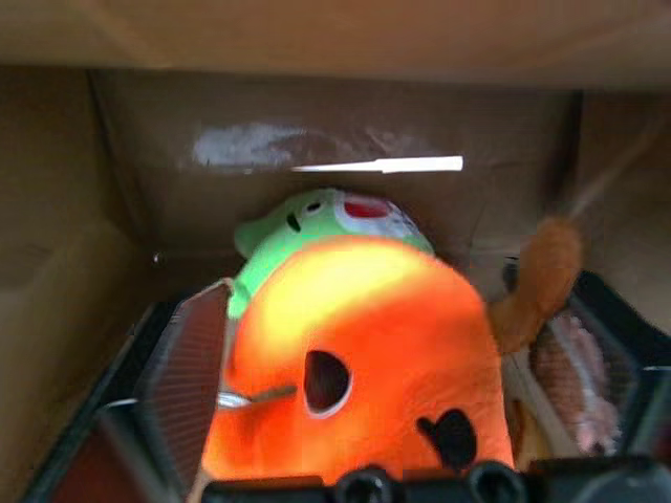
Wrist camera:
[request] How far are the spot at x=151, y=333 and the spot at x=192, y=298 from each other?
A) 1.5in B) 0.7in C) 0.3in D) 3.2in
[reply] B)
[request] Give me the depth of the spot at x=390, y=140.
A) 8.7in B) 4.1in
[reply] A)
[request] I'd like the distance from the camera to the spot at x=145, y=233.
A) 9.6in B) 4.7in
[reply] A)
[request] Distance of the spot at x=151, y=333 from the lens?
A) 6.5in B) 1.4in C) 0.6in D) 3.0in
[reply] D)
[request] Estimate the distance between the camera and the spot at x=192, y=298.
A) 3.7in B) 5.3in
[reply] A)
[request] Of the spot at x=419, y=182 and the spot at x=558, y=341, is the latter farther from the camera?
A) No B) Yes
[reply] A)
[request] distance camera the spot at x=160, y=352
A) 1.6in B) 0.9in C) 0.5in D) 2.8in
[reply] D)
